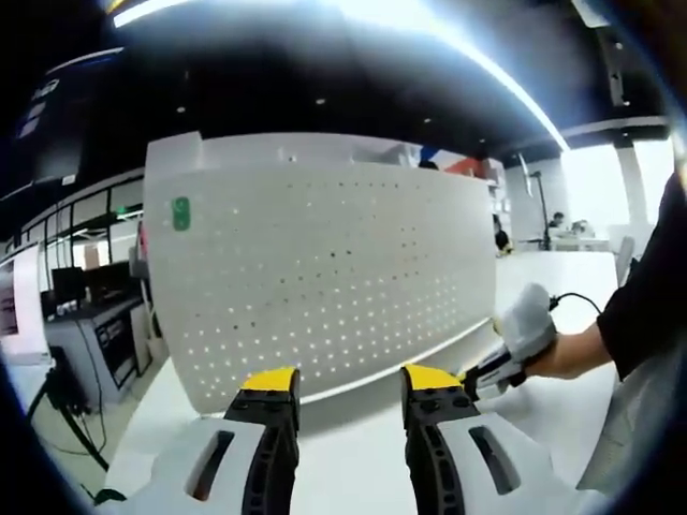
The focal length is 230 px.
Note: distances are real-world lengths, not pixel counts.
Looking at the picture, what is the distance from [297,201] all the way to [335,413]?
1.033ft

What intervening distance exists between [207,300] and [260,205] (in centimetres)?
14.6

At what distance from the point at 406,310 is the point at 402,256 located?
0.314 ft

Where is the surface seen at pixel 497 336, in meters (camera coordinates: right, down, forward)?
(0.342, 0.170, 0.419)

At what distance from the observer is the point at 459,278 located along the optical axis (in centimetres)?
44.9

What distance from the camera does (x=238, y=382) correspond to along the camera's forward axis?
0.28m

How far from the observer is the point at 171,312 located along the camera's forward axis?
235mm

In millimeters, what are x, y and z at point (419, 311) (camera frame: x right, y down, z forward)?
(132, 93, 402)

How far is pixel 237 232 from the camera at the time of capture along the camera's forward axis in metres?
0.27

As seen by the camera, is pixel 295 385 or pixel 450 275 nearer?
pixel 295 385

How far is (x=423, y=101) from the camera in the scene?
2.30 m

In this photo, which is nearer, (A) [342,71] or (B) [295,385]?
(B) [295,385]

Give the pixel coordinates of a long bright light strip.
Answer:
[451, 43]

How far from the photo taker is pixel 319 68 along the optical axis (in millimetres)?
1608

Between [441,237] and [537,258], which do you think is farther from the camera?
[537,258]

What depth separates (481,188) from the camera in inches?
19.06

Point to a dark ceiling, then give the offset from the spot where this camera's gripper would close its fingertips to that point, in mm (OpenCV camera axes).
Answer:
(322, 75), offset (-250, -1925, 1599)

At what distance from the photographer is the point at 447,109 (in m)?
2.47

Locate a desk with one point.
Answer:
(102, 322)

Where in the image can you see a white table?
[558,408]

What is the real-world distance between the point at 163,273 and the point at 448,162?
14.994 feet
